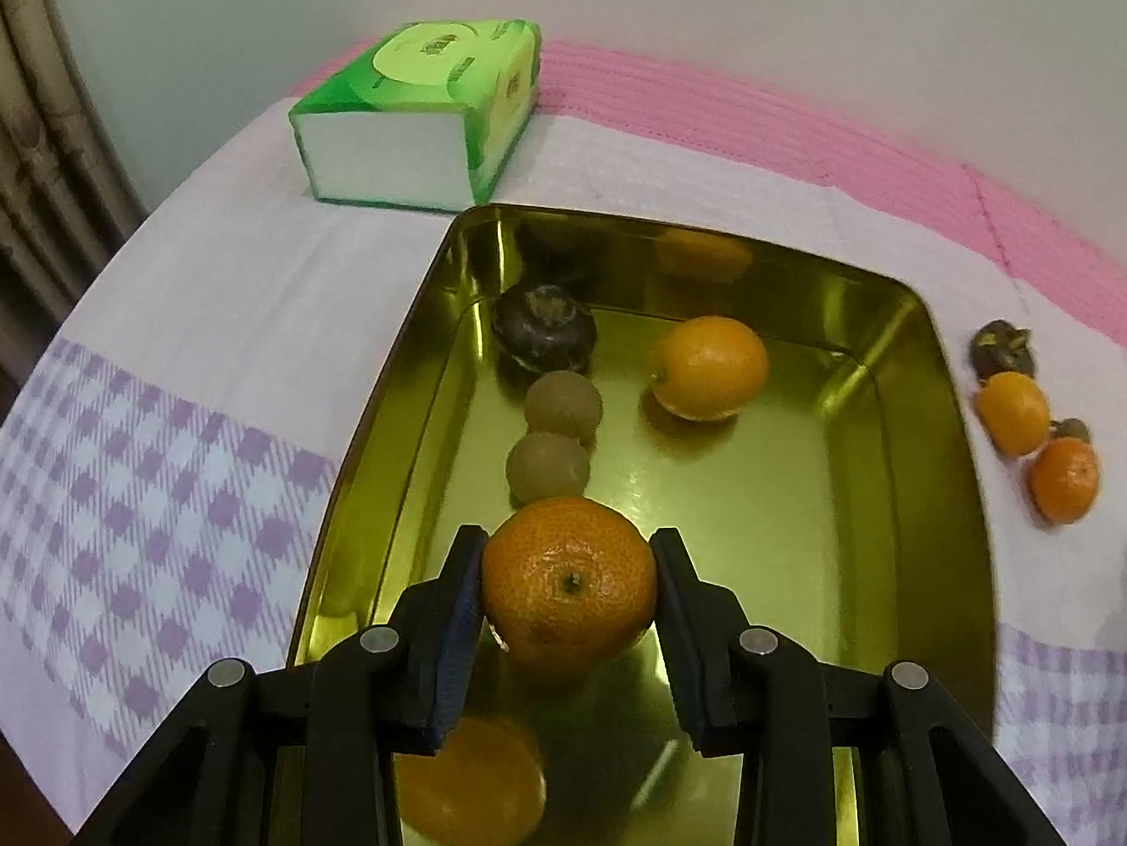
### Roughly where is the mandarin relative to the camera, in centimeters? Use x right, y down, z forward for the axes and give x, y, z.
(0.1, 3.6, 9.4)

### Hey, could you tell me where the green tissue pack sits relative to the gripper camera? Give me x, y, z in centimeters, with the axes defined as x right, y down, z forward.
(-6.3, -12.6, 19.4)

